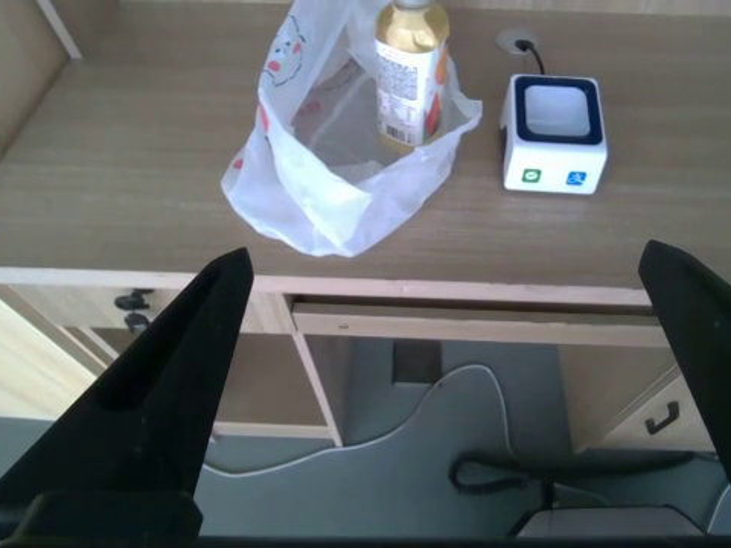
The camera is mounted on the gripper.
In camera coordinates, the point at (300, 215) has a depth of 45.4 centimeters.
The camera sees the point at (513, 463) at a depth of 103.1 centimeters.
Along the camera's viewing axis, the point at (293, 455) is 107.1 centimeters out.
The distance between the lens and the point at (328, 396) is 84.6 centimeters.
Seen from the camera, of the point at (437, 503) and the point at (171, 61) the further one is the point at (437, 503).
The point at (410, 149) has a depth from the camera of 54.7 centimeters.
